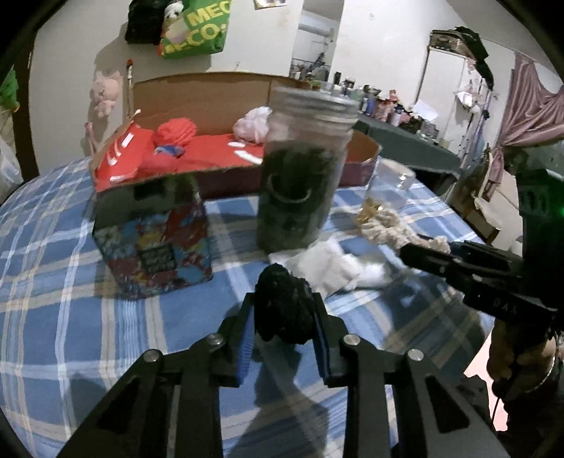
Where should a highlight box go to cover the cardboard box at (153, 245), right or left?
left
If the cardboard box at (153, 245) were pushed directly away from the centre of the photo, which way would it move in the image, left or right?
left
